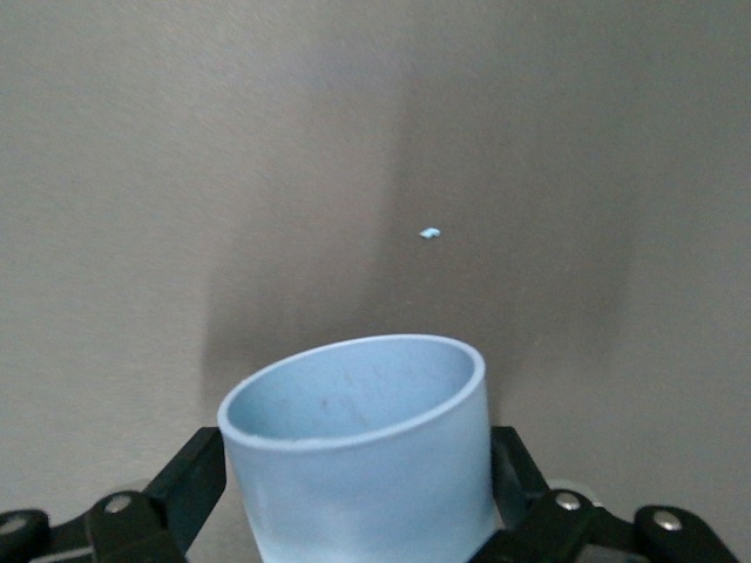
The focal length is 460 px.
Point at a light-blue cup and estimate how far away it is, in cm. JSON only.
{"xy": [358, 439], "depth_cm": 10.6}
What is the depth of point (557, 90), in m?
0.184
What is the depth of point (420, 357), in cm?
16.5
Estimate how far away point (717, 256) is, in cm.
19.7
